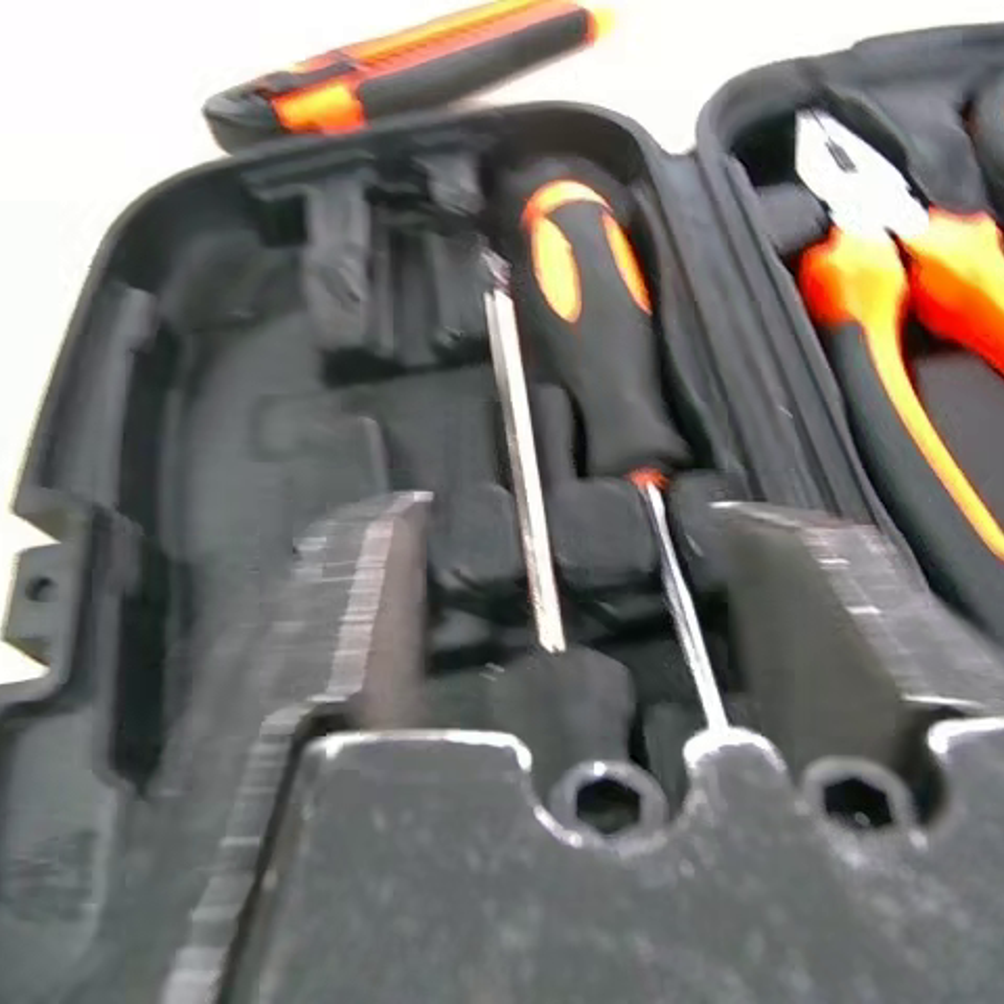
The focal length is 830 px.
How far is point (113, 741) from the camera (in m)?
0.139
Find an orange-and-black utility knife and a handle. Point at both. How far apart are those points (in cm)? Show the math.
Orange-and-black utility knife: at (440, 61), depth ≈ 26.0 cm
Handle: at (580, 291), depth ≈ 17.7 cm
Offset in the image plane ≈ 10.1 cm
Depth offset = 26.0 - 17.7 = 8.3 cm
Distance = sqrt(offset in the image plane^2 + depth offset^2) = sqrt(10.1^2 + 8.3^2) = 13.1 cm
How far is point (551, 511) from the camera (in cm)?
15.3
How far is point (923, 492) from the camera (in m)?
0.142
